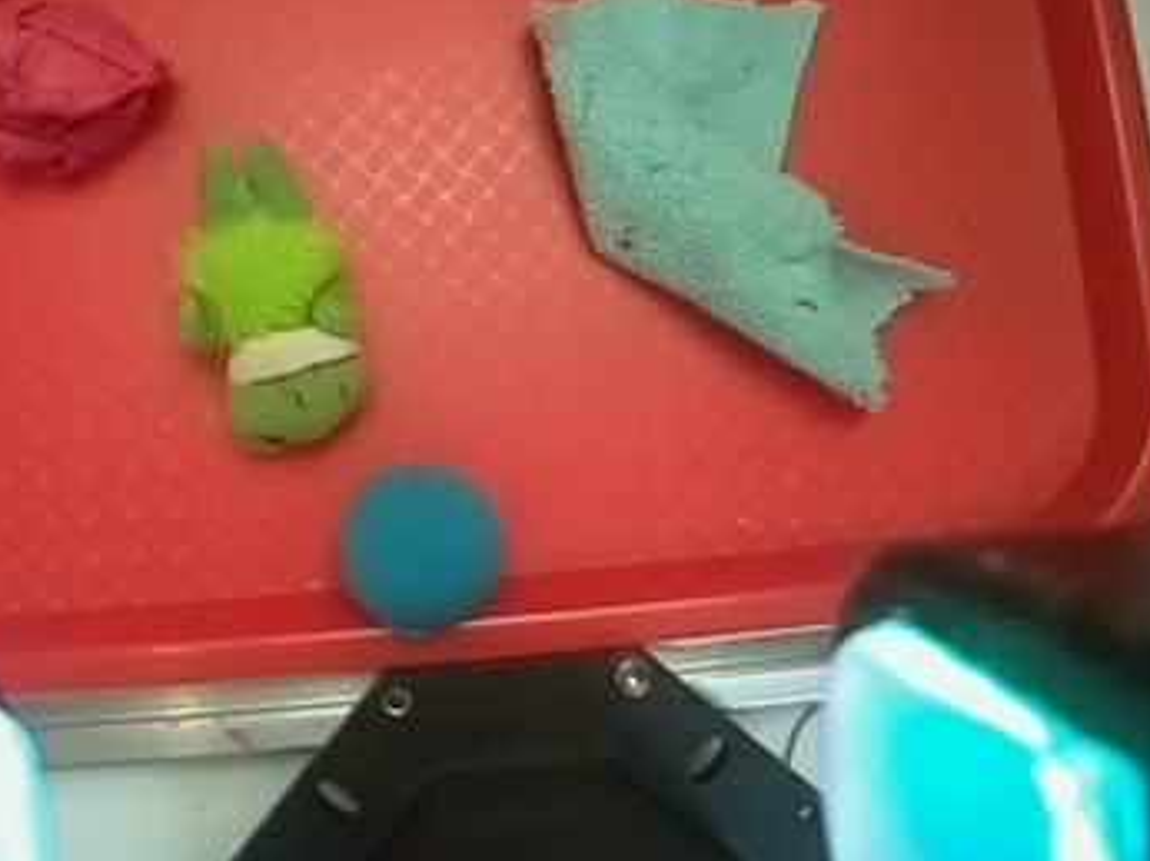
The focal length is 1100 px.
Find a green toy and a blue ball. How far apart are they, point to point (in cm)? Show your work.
Green toy: pixel (270, 307), depth ≈ 27.3 cm
Blue ball: pixel (423, 546), depth ≈ 27.0 cm
Gap in the image plane ≈ 7.0 cm
Depth gap = 27.3 − 27.0 = 0.3 cm
Straight-line distance = √(gap in the image plane² + depth gap²) = √(7.0² + 0.3²) = 7.0 cm
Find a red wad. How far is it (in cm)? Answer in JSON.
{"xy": [61, 81], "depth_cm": 27.4}
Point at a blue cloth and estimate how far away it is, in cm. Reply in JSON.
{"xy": [716, 174], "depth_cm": 28.7}
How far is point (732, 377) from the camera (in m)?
0.300
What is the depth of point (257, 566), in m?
0.293
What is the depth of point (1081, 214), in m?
0.300
